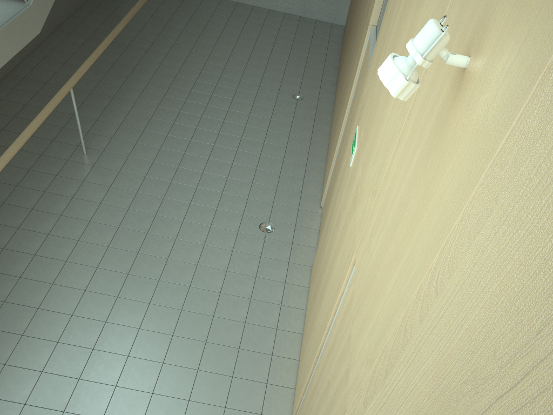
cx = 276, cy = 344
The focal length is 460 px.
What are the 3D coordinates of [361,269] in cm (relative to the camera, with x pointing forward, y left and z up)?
(214, -39, 35)

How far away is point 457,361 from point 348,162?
121 inches

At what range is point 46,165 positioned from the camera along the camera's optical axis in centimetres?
554

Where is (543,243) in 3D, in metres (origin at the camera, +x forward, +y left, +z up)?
(0.69, -0.40, 0.15)

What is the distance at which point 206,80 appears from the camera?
724 cm

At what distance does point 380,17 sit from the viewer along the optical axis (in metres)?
3.98

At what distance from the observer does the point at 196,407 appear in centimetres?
399

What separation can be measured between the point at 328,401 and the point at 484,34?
1.76 metres

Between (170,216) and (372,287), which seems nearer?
(372,287)

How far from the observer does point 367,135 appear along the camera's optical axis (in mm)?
2817

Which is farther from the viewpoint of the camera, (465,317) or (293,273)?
(293,273)

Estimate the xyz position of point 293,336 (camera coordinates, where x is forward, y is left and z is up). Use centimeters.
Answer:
(458, -17, 8)

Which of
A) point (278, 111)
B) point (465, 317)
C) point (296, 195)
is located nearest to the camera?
point (465, 317)

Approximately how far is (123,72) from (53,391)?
18.3ft

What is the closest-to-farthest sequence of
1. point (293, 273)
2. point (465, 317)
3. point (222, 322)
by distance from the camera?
point (465, 317), point (222, 322), point (293, 273)

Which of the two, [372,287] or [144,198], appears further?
[144,198]

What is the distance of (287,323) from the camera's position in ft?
15.3

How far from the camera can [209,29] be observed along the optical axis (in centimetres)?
830

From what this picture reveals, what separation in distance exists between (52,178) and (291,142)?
10.6 ft

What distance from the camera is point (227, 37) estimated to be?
27.0 ft

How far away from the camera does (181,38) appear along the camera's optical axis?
7.95 metres

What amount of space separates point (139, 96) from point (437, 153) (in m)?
6.68

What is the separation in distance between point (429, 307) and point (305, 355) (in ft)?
9.13
